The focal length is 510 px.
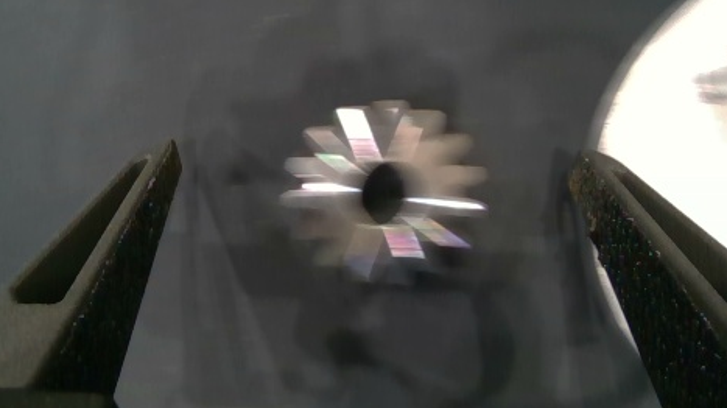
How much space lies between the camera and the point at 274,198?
140mm

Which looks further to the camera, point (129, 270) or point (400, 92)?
point (400, 92)

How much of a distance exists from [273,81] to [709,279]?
0.343ft

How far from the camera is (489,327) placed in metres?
0.15

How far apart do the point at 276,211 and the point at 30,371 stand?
8.2 cm

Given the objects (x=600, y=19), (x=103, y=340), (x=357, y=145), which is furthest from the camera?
(x=600, y=19)

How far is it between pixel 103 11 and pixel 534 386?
16.2cm

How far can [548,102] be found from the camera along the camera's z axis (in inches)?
5.48

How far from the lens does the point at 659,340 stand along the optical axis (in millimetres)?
95

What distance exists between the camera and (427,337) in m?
0.15

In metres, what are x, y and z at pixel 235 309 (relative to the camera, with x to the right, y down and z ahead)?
(-0.037, 0.030, 0.145)

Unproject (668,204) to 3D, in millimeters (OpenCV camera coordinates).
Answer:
(60, 0, 104)

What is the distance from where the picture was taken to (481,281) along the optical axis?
148 mm

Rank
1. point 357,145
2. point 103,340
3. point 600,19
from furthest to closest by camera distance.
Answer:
point 600,19, point 357,145, point 103,340

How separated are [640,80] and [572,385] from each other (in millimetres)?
89

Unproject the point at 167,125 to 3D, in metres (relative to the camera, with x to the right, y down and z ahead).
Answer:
(-0.054, -0.022, 0.134)

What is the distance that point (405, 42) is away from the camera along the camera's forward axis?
13.4 cm

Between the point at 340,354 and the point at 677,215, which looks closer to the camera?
the point at 677,215

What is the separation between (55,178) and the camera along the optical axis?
0.442 feet

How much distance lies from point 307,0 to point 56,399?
0.11m

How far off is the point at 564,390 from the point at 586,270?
0.122ft

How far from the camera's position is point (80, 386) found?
0.07 metres

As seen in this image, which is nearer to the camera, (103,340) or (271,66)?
(103,340)
